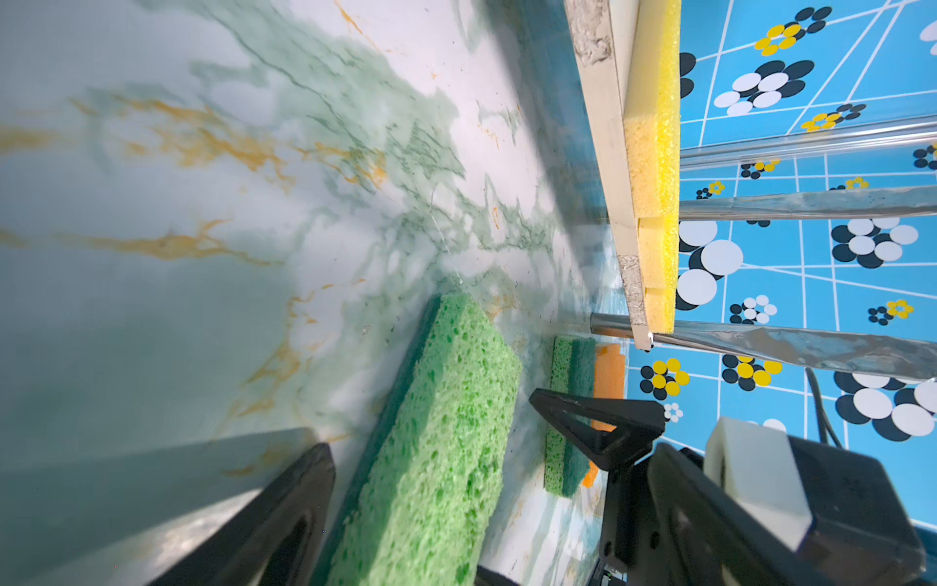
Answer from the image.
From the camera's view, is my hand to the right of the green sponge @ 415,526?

Yes.

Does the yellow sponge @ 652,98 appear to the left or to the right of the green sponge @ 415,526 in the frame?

right

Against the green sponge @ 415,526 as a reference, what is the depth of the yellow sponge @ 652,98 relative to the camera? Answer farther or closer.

farther

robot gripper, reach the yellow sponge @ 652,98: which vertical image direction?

up

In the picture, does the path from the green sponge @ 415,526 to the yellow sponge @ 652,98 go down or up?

up

